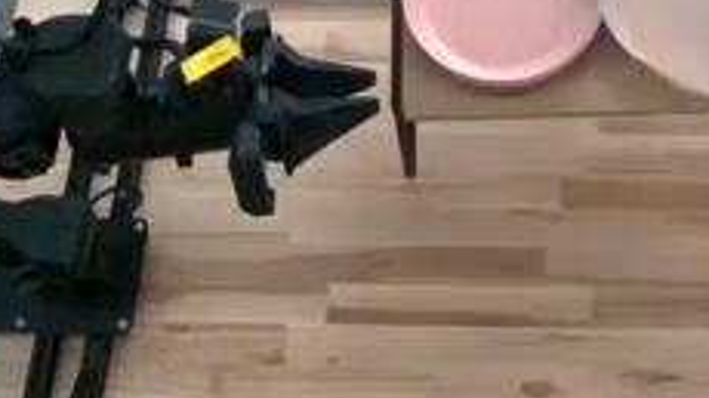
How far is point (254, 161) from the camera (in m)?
0.617
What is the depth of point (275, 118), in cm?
65.1
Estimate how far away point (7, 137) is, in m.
0.658
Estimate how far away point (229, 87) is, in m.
0.672
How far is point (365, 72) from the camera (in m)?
0.718
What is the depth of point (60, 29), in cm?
60.8
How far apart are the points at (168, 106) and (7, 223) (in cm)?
32.7
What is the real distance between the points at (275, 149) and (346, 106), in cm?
5.7
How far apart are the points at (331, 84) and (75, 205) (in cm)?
35.7
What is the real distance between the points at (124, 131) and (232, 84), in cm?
7.9
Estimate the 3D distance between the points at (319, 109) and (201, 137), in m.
0.083
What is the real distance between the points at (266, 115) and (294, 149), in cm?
3.8
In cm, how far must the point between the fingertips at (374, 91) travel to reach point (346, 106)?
3.2
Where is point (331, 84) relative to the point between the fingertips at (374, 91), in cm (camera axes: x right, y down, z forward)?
-3.3, -0.5, 1.2
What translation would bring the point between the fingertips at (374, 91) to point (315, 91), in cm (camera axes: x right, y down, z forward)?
-4.5, -0.1, 1.6
